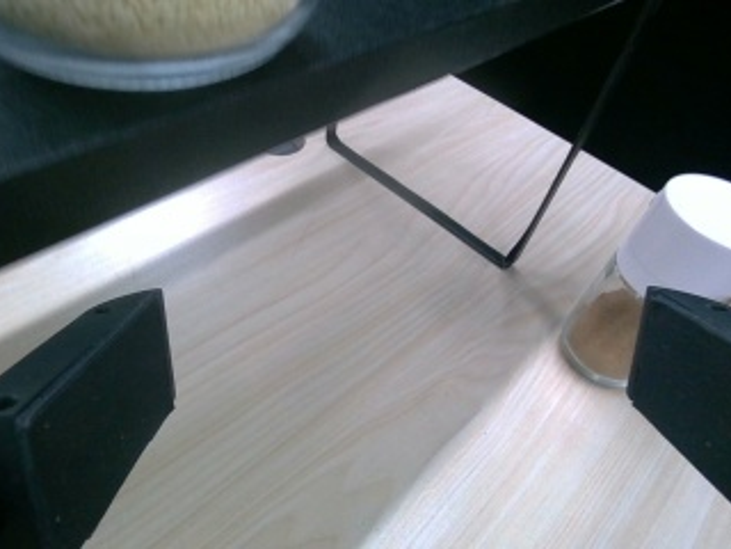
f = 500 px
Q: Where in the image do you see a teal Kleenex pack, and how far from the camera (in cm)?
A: I can't answer that: there isn't a teal Kleenex pack in the photo.
Q: Along the viewing direction, how far away is the riser at (39, 149)?
A: Close to 6.8 centimetres.
